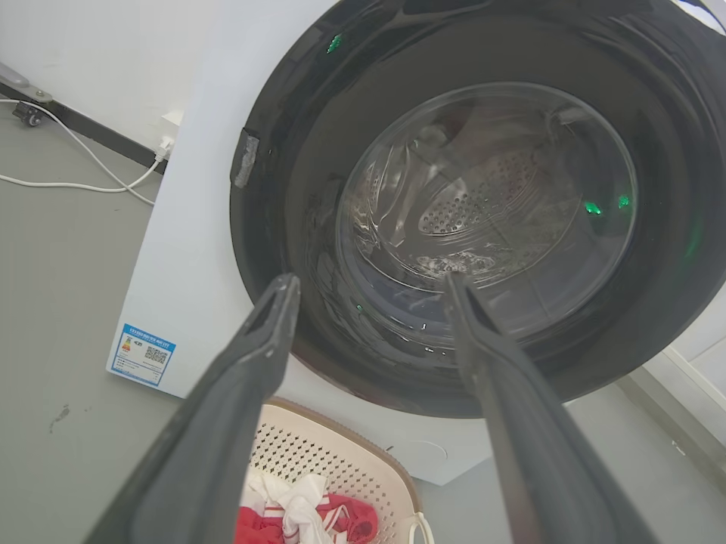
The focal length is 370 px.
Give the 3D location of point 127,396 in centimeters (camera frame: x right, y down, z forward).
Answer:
(-35.8, 18.9, 57.6)

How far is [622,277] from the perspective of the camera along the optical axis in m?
0.388

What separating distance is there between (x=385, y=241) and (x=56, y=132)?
3.253ft

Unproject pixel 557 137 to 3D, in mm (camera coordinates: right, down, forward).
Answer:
(189, -131, 346)

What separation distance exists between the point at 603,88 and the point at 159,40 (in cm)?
93.5

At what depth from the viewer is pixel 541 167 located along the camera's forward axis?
1.247 ft

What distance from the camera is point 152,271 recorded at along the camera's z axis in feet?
1.463

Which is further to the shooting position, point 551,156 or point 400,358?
point 400,358

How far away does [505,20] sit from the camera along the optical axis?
0.873ft

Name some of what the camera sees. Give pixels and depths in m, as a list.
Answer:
- basket [321,461]: 0.574 m

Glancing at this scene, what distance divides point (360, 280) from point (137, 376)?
377 mm

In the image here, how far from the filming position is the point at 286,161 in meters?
0.334

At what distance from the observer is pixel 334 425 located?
548 millimetres

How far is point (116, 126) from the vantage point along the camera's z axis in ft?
3.170

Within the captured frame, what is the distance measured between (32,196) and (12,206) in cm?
5.1

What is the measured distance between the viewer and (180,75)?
0.881m

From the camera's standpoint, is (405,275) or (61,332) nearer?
(405,275)
